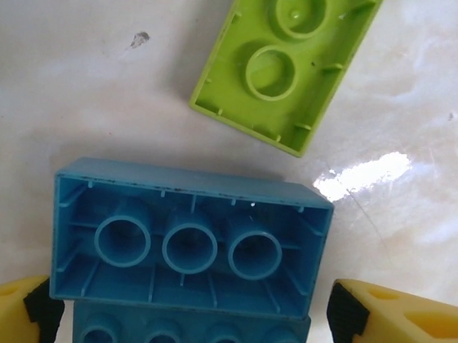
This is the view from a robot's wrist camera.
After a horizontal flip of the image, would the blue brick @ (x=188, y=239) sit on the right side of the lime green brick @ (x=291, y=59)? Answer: yes
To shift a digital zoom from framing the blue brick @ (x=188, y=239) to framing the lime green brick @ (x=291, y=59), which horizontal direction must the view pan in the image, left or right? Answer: right
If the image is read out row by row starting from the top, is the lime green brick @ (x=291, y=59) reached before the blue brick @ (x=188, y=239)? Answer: yes
